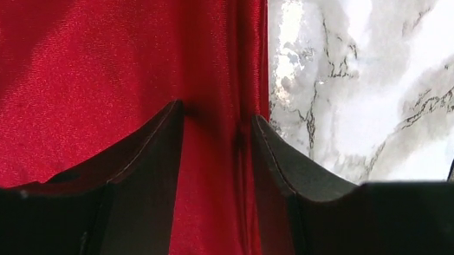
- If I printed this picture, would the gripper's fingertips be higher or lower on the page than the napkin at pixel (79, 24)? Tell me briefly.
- In the picture, the gripper's fingertips appear lower than the napkin at pixel (79, 24).
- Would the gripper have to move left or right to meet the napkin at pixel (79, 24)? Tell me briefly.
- Left, that's it.
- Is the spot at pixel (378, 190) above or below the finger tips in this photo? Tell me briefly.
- In the photo, the spot at pixel (378, 190) is below the finger tips.
